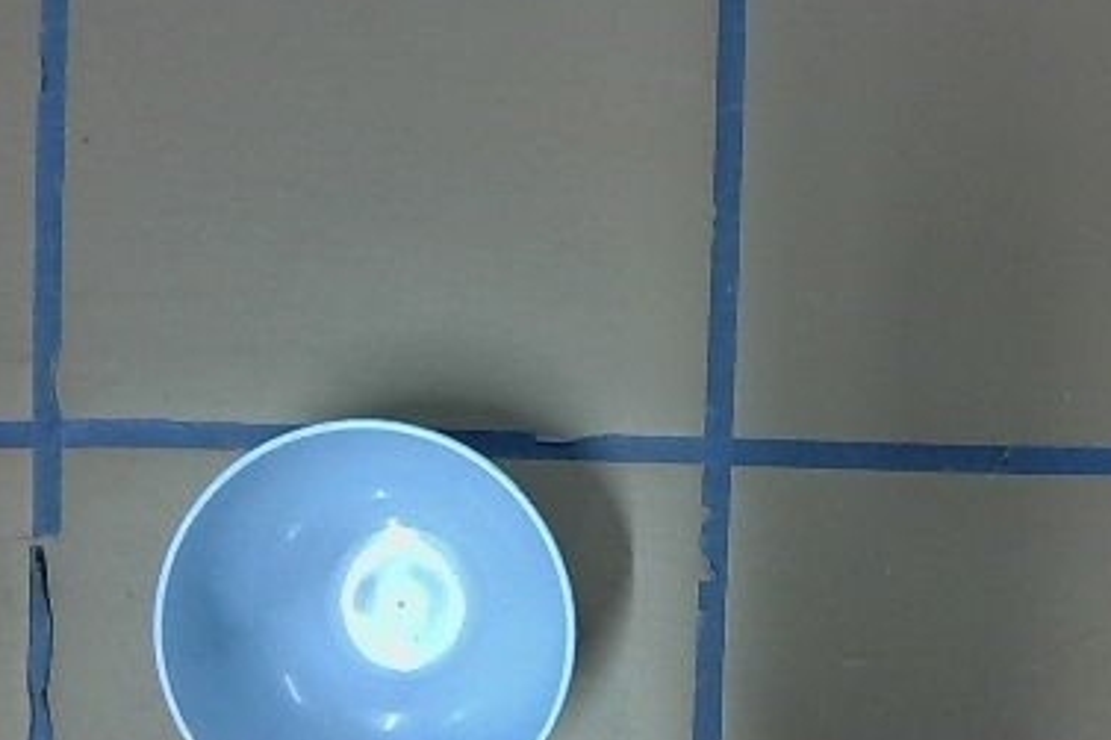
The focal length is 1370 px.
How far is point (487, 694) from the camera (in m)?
0.478
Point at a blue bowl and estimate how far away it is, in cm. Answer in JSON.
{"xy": [363, 588], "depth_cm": 48.9}
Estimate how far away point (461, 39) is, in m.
0.483
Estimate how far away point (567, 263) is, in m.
0.486
